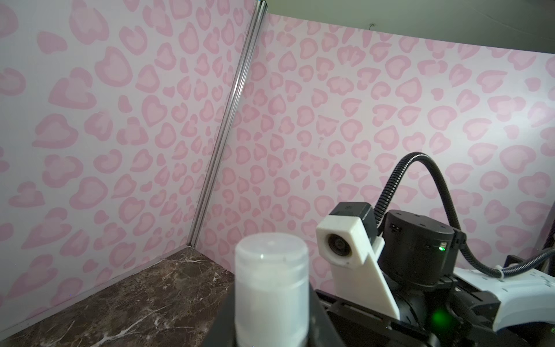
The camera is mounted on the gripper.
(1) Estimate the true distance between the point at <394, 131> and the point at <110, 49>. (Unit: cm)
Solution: About 77.7 centimeters
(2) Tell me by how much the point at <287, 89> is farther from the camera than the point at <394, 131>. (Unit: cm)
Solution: About 10.5 centimeters
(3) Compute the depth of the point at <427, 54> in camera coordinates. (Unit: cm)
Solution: About 60.3 centimeters
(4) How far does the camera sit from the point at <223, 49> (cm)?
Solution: About 67.3 centimeters
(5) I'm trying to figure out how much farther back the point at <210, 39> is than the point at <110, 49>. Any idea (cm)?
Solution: About 21.2 centimeters
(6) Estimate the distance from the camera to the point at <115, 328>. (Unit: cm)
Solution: About 43.2 centimeters
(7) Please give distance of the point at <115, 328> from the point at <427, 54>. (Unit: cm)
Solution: About 108.3 centimeters
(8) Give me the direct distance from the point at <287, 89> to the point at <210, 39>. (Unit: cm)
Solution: About 30.0 centimeters
